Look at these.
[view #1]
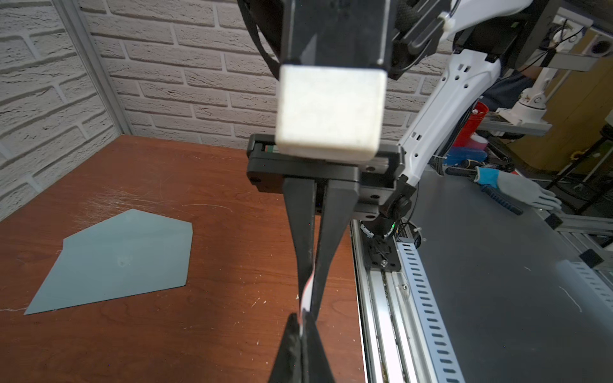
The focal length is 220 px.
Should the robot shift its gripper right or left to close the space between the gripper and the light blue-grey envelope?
Left
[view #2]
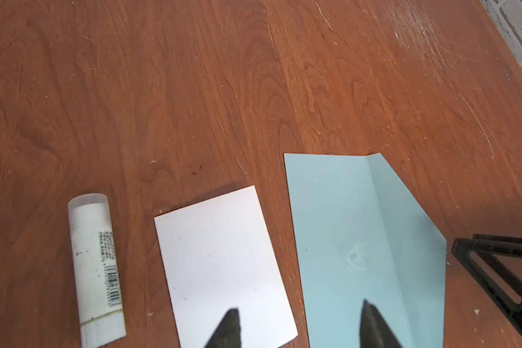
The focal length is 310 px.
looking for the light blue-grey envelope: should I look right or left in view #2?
Right
